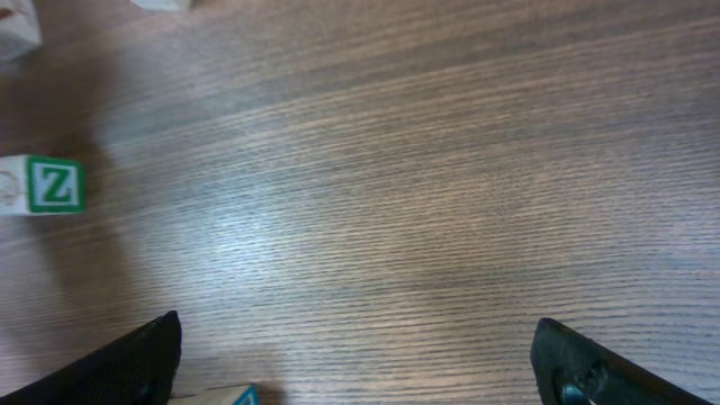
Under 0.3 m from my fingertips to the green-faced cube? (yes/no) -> Yes
